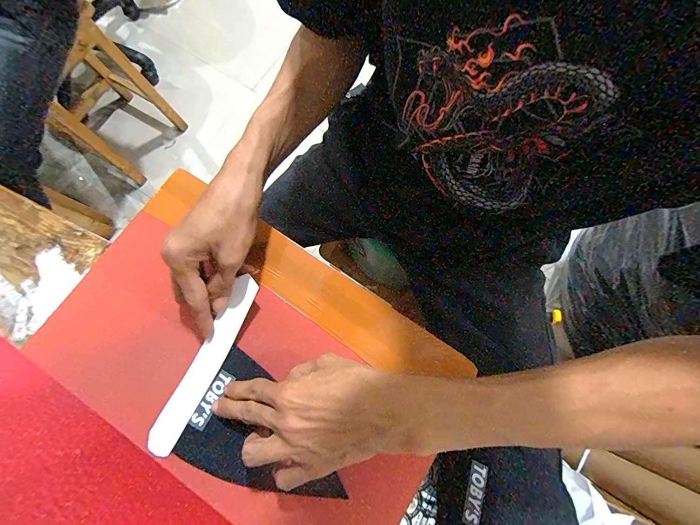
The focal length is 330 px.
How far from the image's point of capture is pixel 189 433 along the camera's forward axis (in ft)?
0.996

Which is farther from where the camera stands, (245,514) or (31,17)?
(31,17)

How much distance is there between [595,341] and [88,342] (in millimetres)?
455

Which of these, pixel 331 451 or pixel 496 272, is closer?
pixel 331 451

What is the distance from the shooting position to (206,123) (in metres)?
1.329

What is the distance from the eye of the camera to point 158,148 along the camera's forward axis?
135.1 cm

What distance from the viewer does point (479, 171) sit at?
13.34 inches

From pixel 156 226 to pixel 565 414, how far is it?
0.389m

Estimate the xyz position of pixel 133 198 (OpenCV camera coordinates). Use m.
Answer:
(-0.862, -0.255, 1.309)

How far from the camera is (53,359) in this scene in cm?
31.4

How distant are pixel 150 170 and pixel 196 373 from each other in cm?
130.8

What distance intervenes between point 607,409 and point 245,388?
10.44 inches

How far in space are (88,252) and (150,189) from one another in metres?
1.029

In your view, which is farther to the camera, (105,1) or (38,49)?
(105,1)

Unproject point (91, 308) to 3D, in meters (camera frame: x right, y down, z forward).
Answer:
(-0.257, 0.046, 0.327)

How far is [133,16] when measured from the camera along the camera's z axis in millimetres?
1534

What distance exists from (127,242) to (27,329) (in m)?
0.268

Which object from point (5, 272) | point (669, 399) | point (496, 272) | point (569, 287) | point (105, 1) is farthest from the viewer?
point (105, 1)

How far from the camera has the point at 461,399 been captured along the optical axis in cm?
21.9

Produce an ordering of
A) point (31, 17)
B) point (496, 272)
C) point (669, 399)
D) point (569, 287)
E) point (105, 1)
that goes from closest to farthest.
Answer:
point (669, 399)
point (569, 287)
point (496, 272)
point (31, 17)
point (105, 1)

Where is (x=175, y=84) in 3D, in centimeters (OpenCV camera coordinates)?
(-76.7, -78.3, 144.2)

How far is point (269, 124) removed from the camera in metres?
0.290

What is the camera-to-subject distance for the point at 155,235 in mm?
341
